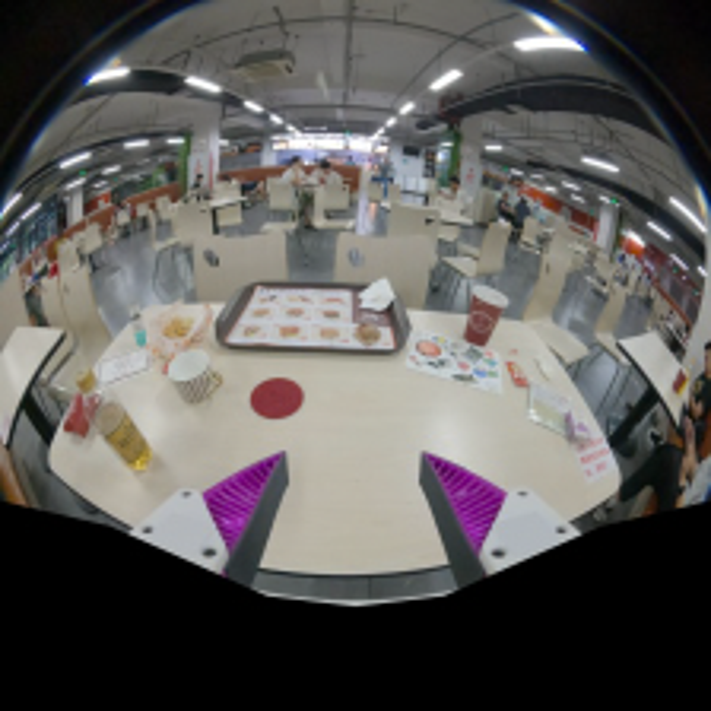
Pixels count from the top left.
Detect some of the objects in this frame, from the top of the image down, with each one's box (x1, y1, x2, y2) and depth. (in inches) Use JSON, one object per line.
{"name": "beige chair", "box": [263, 178, 298, 232], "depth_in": 131.4}
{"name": "beige chair", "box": [324, 184, 352, 213], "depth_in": 128.0}
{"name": "beige chair", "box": [311, 187, 356, 229], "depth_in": 105.3}
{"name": "beige chair", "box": [216, 203, 244, 232], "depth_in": 115.4}
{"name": "beige chair", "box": [441, 222, 511, 302], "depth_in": 72.9}
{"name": "beige chair", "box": [194, 232, 289, 302], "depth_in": 33.2}
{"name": "beige chair", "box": [333, 232, 432, 308], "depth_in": 36.0}
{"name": "beige chair", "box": [524, 251, 587, 368], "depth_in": 50.4}
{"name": "crumpled white napkin", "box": [359, 279, 397, 311], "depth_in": 27.3}
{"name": "brown serving tray", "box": [216, 282, 413, 356], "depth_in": 24.9}
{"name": "red paper cup", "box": [463, 286, 508, 346], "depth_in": 21.6}
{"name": "colorful sticker sheet", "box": [229, 286, 397, 349], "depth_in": 24.7}
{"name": "food basket", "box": [146, 305, 213, 368], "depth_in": 20.2}
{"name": "colorful sticker sheet", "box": [406, 333, 502, 394], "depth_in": 22.7}
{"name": "red round coaster", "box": [251, 378, 305, 419], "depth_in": 17.4}

